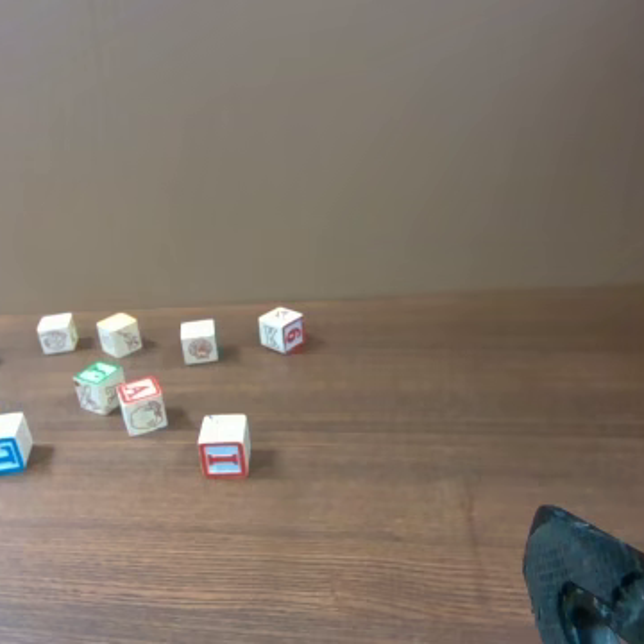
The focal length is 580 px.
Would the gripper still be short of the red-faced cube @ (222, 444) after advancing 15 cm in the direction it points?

yes

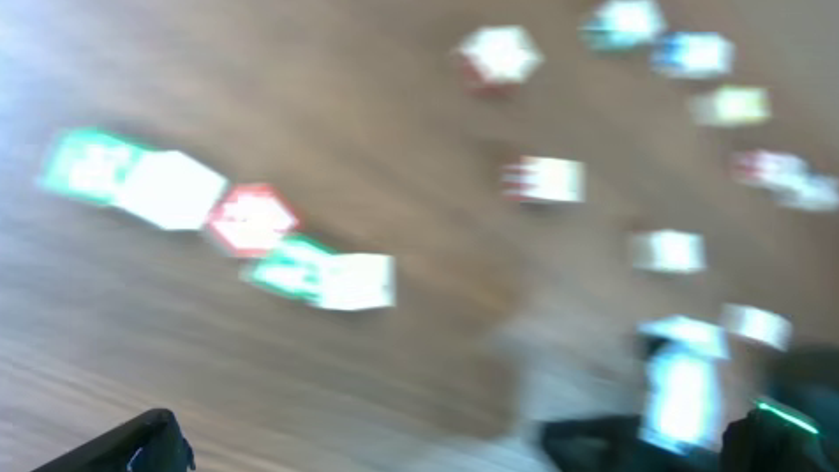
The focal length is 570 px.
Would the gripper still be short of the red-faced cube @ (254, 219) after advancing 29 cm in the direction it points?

no

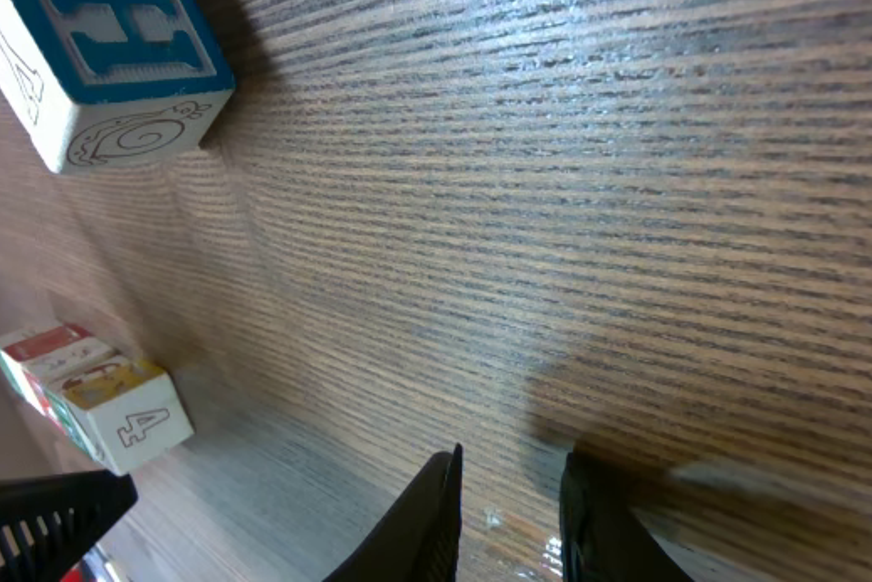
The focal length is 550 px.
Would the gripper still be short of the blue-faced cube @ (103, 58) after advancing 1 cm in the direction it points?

yes

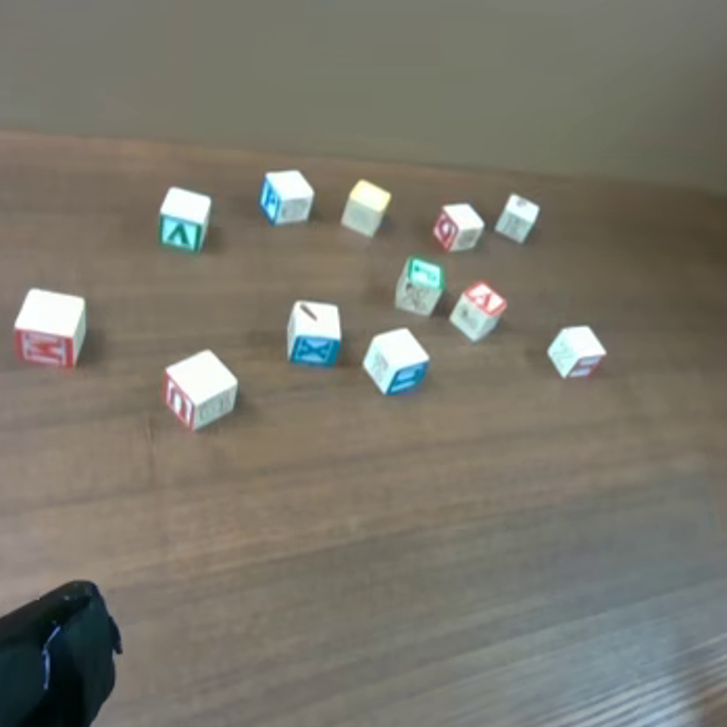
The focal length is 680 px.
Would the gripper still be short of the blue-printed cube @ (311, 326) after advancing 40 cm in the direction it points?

no

